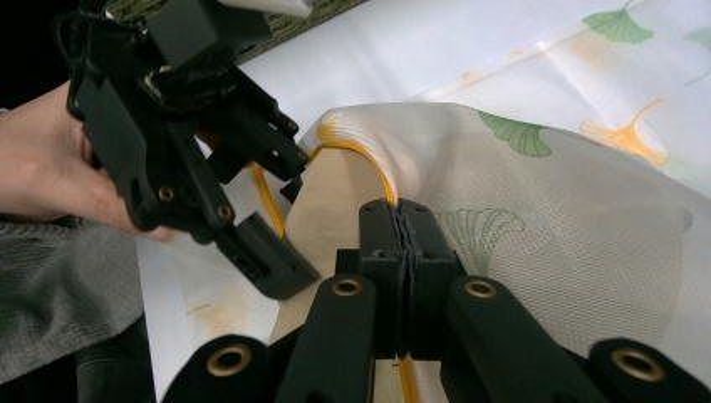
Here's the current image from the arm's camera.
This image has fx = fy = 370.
checking depth order, point [344, 17] or point [450, 84] nearer the camera?
Answer: point [450, 84]
Tell me the distance from the viewpoint to point [150, 49]. I need it in centimetres. Round it.
Answer: 15
Length of the straight line joining point [344, 17] and point [458, 303]? I need it in centimetres. Round it.
Answer: 36
Is point [695, 20] at less than 60 cm from the camera? Write 1 for yes and 0 for no.
Answer: 1
What's the distance from my viewpoint to point [458, 303]? I need it in centimetres. Round it.
Answer: 7
